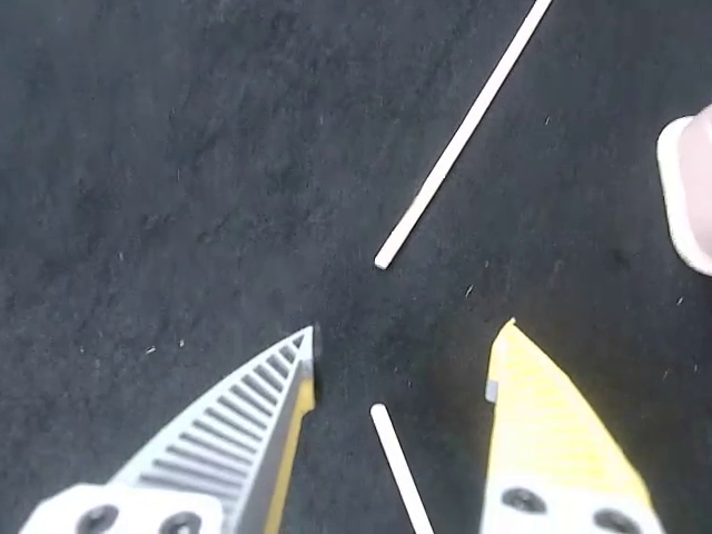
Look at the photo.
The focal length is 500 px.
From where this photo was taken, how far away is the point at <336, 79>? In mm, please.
About 225 mm.
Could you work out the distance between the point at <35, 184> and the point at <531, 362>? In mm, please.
About 196 mm.
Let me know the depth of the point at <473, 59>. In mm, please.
About 232 mm.
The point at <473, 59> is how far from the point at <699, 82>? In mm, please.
About 109 mm.
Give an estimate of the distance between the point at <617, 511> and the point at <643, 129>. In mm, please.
About 206 mm.
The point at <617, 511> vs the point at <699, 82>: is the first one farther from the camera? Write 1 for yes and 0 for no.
0
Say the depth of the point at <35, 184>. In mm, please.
About 204 mm.
